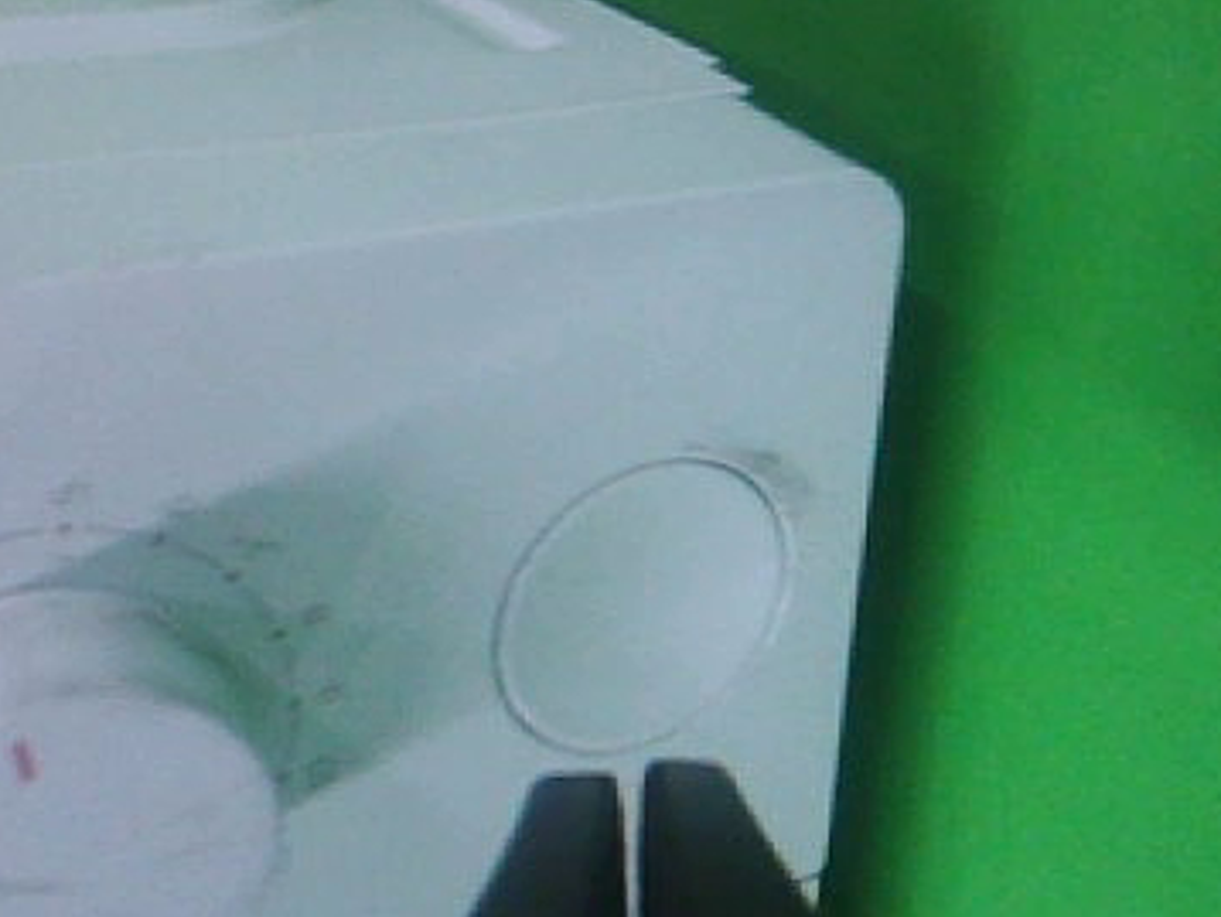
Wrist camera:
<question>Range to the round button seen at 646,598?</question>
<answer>Approximately 180mm.</answer>
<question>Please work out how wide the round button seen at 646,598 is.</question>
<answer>I'd put it at 36mm.</answer>
